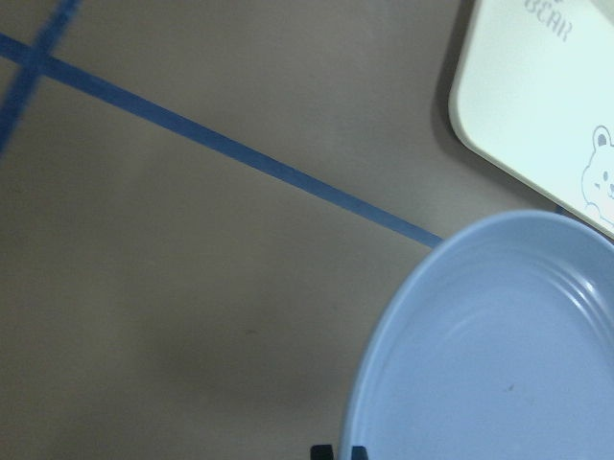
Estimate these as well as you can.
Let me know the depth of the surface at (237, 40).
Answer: ~0.253 m
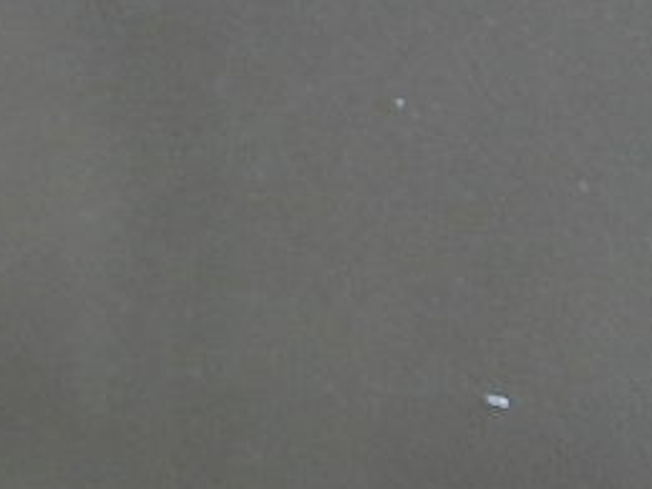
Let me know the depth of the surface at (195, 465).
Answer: ~0.166 m
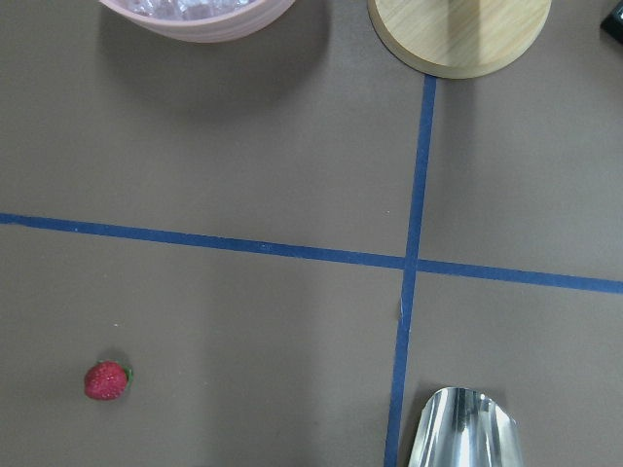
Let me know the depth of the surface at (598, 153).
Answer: ~0.362 m
